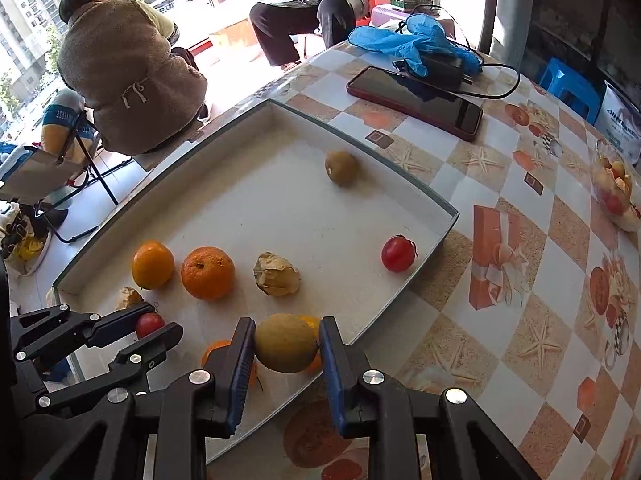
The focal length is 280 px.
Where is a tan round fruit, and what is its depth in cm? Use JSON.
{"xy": [287, 342], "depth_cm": 10.2}
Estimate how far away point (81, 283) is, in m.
0.218
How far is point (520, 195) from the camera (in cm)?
18.9
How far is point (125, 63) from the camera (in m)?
0.519
